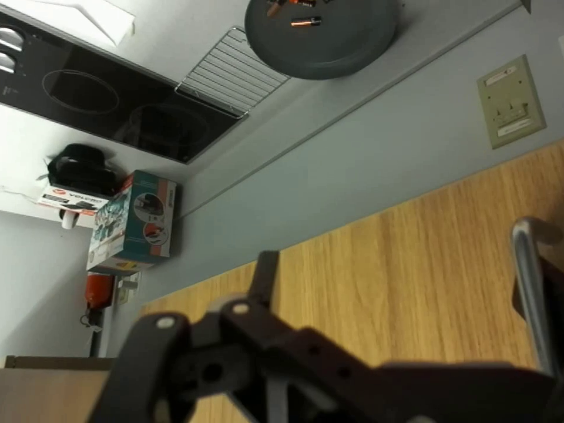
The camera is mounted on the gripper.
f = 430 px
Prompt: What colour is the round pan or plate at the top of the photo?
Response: Dark grey

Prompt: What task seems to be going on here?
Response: It isn't clear, but the gripper may be reaching towards the metal handle by the wood-grain surface.

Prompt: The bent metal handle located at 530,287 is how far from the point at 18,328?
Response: 165.9 centimetres

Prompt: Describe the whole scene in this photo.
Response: A tilted view shows a kitchen-like area with a cooktop, a wire rack and a round pan or plate holding a few small cylindrical items. Some boxes sit near the cooktop, and a panel with switches is on the right. Part of a gripper is visible at the bottom, in front of a wood-grain surface.

